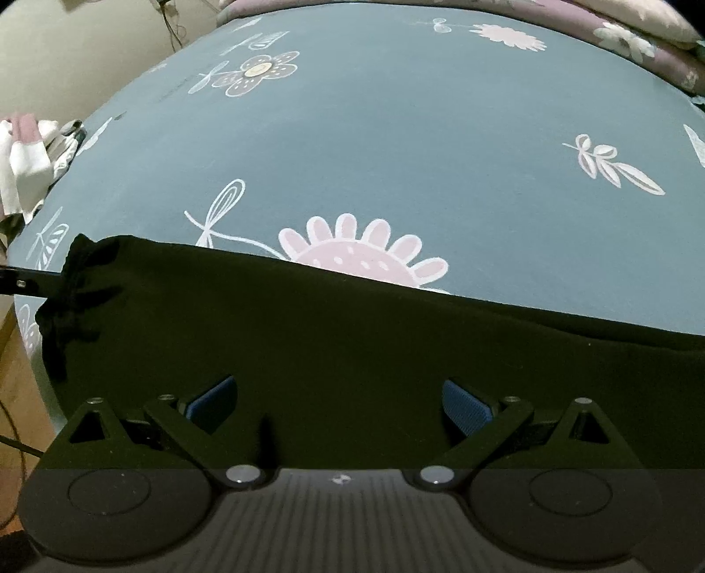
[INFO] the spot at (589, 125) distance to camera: 25.8 cm
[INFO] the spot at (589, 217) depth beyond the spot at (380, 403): 4.9 cm
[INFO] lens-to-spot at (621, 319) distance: 16.7 cm
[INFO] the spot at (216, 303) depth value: 22.1 cm
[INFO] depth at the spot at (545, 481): 4.8 cm
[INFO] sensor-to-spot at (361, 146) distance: 28.8 cm
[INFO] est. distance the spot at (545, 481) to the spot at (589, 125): 40.7 cm
